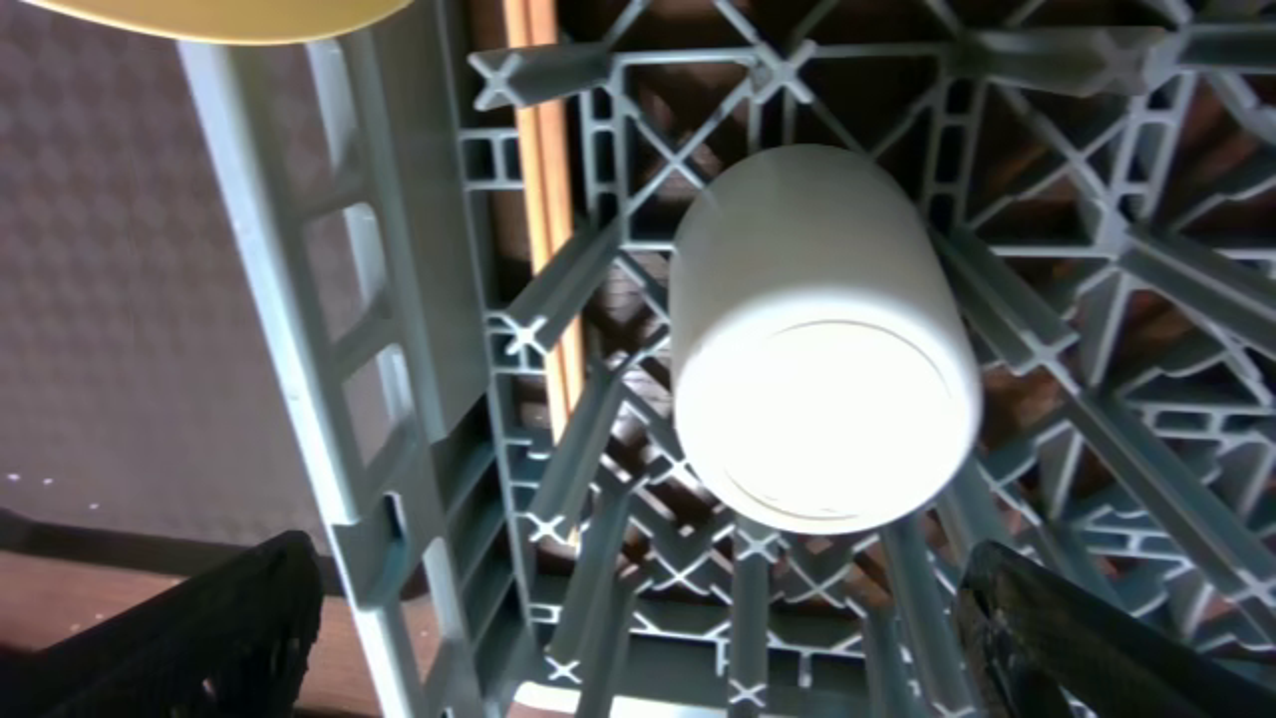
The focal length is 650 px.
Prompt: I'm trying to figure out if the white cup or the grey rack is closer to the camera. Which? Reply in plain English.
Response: The white cup is closer to the camera.

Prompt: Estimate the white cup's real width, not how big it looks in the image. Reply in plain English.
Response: roughly 5.5 centimeters

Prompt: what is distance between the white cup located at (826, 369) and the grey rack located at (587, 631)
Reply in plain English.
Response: Straight line: 12.4 centimeters.

